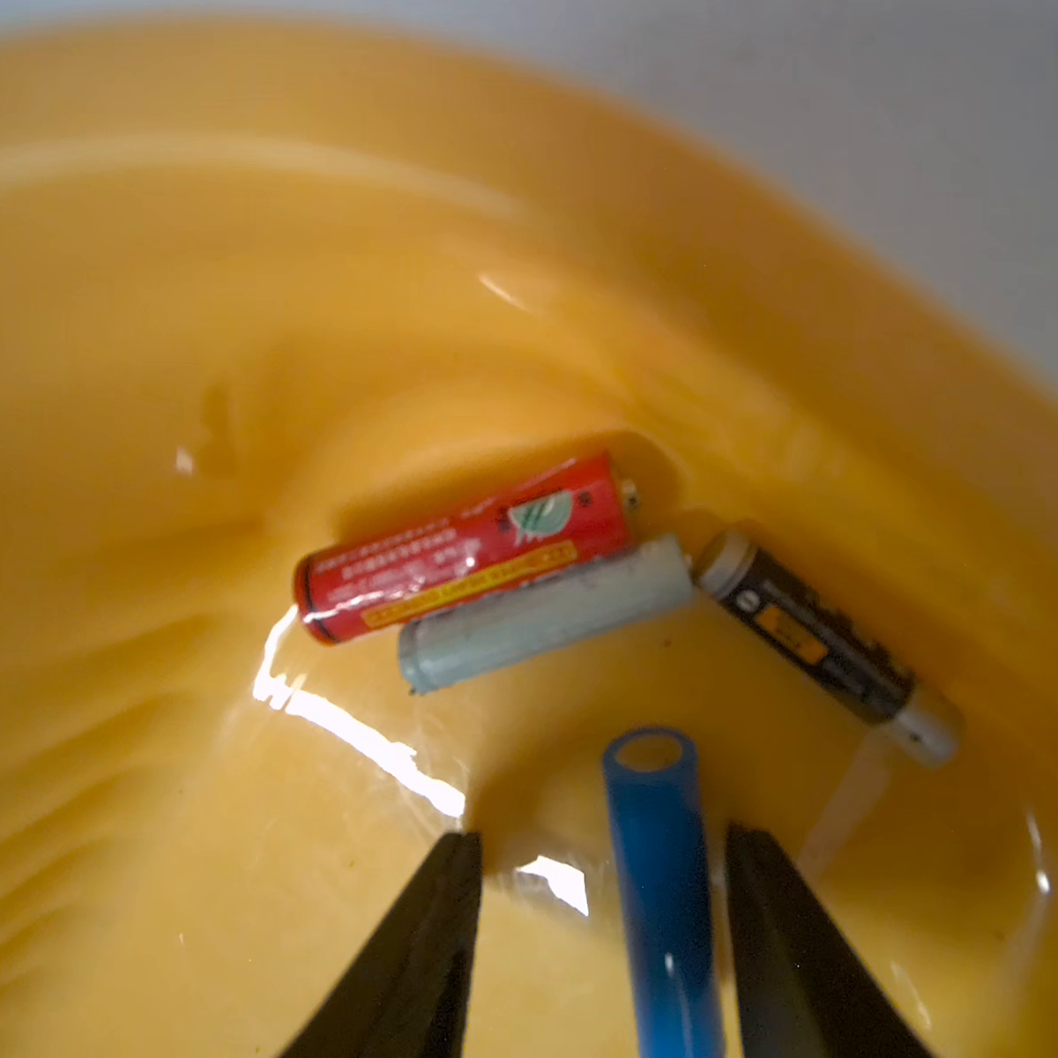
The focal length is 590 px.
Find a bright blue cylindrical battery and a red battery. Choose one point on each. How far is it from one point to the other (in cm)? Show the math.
Bright blue cylindrical battery: pixel (650, 765), depth ~ 9.1 cm
Red battery: pixel (544, 526), depth ~ 7.9 cm
Difference in the image plane ~ 3.7 cm
Depth difference = 9.1 - 7.9 = 1.2 cm
Straight-line distance = sqrt(difference in the image plane**2 + depth difference**2) = sqrt(3.7**2 + 1.2**2) = 3.9 cm
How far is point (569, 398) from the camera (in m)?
0.084
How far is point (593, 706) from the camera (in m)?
0.092
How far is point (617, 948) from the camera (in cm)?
9.9
